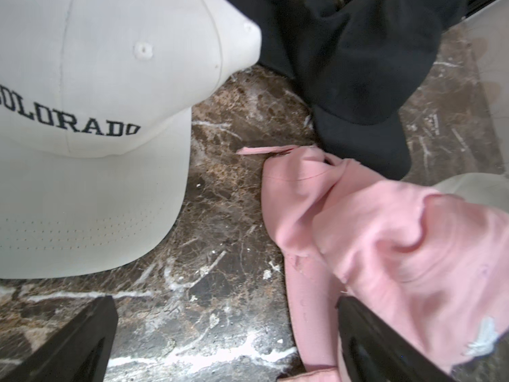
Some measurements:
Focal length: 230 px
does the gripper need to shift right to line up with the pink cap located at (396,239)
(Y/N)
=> Y
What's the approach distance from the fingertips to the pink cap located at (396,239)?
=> 5.7 centimetres
